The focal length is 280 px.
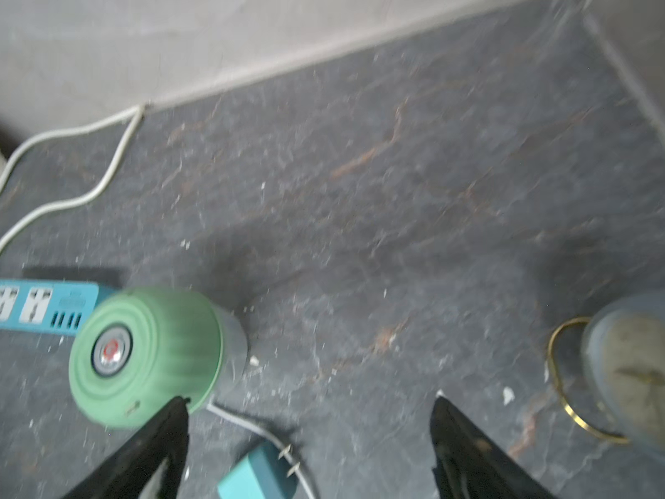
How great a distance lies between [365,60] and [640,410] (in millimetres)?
390

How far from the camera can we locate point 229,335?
0.221 m

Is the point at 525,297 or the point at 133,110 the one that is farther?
the point at 133,110

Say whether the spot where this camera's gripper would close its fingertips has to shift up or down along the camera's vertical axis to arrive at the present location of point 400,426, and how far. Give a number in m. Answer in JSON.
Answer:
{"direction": "down", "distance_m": 0.081}

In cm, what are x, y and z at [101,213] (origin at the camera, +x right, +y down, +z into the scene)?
(-30.6, -4.4, 34.6)

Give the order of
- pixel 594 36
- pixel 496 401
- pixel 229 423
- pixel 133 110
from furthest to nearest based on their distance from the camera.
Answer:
pixel 133 110 > pixel 594 36 > pixel 229 423 > pixel 496 401

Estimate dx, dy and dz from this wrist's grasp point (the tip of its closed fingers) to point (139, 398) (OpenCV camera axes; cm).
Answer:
(-10.4, 2.8, 5.6)

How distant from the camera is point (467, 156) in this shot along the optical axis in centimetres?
29.6

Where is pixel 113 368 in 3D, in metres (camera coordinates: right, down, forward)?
(-0.132, 0.067, 0.159)

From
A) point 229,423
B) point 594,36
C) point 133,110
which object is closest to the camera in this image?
point 229,423

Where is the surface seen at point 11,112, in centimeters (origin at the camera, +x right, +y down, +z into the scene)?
(-47.3, -18.8, 37.6)

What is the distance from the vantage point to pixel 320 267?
28.0 cm

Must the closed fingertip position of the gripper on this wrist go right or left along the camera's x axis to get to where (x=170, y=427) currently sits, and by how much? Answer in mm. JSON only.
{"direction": "left", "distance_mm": 37}

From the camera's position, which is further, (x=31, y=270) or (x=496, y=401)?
(x=31, y=270)

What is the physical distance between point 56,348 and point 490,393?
441mm

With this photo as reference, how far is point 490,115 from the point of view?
0.308 m

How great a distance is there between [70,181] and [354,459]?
1.602 ft

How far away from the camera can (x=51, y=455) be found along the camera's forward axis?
0.838 feet

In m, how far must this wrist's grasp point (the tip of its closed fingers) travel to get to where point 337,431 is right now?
0.164

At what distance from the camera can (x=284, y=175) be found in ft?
1.059

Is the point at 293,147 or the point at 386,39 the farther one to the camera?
the point at 386,39

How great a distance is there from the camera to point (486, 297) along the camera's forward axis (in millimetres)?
250

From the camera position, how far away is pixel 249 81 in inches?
15.08

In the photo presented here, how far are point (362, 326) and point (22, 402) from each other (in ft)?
1.229

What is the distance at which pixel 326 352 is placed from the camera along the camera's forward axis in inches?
9.94

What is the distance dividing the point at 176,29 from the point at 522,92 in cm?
40.0

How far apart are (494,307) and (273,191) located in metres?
0.242
